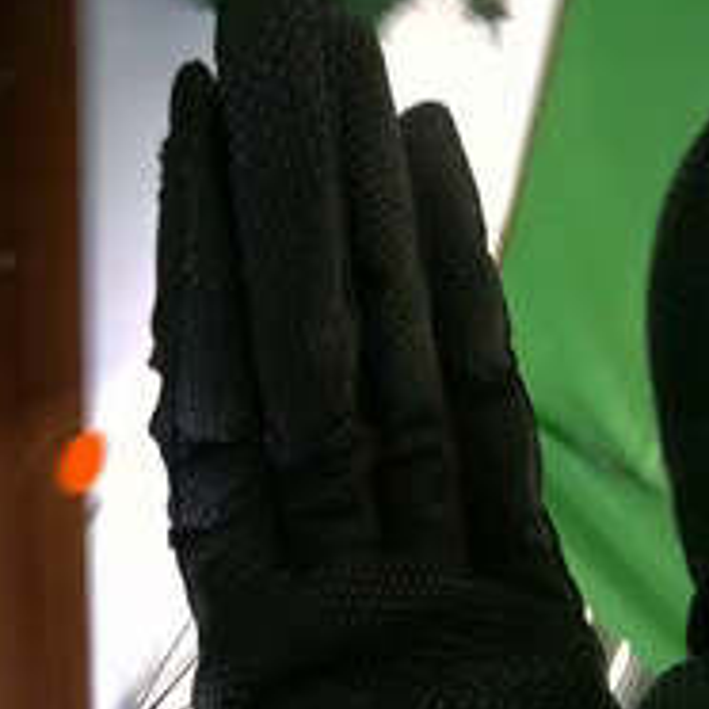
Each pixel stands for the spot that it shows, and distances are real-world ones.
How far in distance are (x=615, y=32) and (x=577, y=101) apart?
0.421 feet

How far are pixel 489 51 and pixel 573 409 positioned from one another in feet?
3.808

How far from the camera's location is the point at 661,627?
4.063 feet

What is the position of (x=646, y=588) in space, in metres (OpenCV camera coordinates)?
(0.894, 0.405, 1.253)

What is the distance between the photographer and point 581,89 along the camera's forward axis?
1.149 m

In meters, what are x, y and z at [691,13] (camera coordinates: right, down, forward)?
(0.824, -0.470, 0.982)

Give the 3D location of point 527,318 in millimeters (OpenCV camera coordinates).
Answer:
(556, -65, 1342)

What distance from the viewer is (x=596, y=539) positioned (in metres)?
1.319

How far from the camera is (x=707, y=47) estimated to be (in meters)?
0.977

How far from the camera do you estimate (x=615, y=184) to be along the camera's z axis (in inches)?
44.85

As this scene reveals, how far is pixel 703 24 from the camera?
0.974 meters

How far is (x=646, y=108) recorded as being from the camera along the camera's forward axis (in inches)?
42.01

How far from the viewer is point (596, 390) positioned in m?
1.252

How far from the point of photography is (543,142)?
1.233 meters

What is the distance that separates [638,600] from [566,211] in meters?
0.714

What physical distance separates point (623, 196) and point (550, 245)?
207mm

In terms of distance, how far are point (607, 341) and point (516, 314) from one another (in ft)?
0.891

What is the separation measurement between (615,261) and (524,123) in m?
0.917
